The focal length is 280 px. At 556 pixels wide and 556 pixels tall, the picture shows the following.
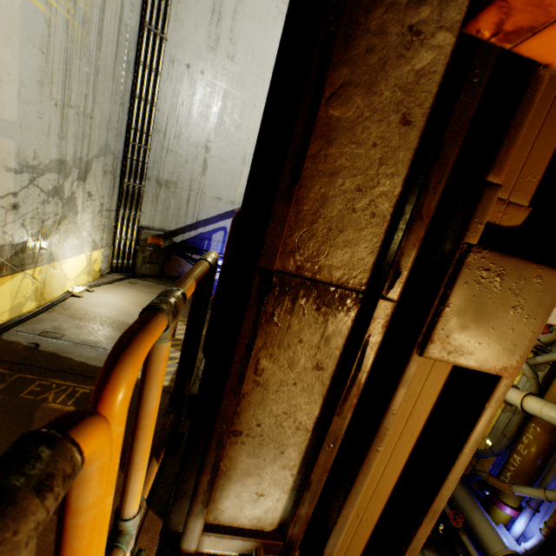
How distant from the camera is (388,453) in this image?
58.1 inches

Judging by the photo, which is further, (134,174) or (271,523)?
(134,174)

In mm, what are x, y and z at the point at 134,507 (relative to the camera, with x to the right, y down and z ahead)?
(-579, 926, 1120)

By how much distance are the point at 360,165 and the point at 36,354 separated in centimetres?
293

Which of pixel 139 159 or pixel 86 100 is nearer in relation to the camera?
pixel 86 100

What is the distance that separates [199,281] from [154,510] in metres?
1.32

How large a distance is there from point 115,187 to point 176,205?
947 mm

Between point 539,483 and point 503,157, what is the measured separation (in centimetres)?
1155

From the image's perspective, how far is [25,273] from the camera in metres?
2.76

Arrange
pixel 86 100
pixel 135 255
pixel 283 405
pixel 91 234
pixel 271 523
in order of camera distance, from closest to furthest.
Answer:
1. pixel 283 405
2. pixel 271 523
3. pixel 86 100
4. pixel 91 234
5. pixel 135 255

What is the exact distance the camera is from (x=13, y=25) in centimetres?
206

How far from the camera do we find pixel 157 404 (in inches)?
39.9

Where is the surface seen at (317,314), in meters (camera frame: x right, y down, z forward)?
(0.16, 0.15, 1.14)

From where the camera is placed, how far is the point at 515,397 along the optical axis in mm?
7918

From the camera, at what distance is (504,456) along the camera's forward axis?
30.3 feet

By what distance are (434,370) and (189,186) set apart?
456 centimetres

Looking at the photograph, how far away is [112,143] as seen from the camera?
12.1ft

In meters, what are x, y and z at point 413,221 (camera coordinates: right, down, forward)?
(0.49, -0.21, 1.00)

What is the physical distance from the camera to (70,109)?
2814mm

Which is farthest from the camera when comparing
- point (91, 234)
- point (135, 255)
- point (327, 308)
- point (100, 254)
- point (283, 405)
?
point (135, 255)

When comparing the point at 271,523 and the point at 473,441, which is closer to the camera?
the point at 473,441

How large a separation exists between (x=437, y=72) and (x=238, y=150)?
459cm

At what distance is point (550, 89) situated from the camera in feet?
3.44
